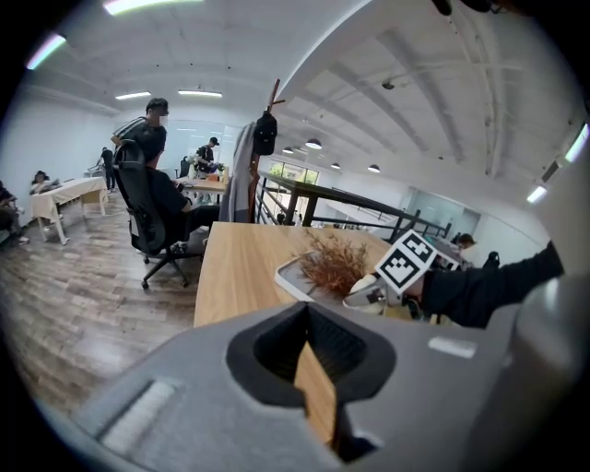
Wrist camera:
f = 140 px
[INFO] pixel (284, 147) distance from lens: 555 cm
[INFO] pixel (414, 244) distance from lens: 18 cm
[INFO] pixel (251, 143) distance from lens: 82 cm
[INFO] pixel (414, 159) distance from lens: 437 cm
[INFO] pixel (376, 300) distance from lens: 23 cm
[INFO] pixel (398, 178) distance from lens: 499 cm
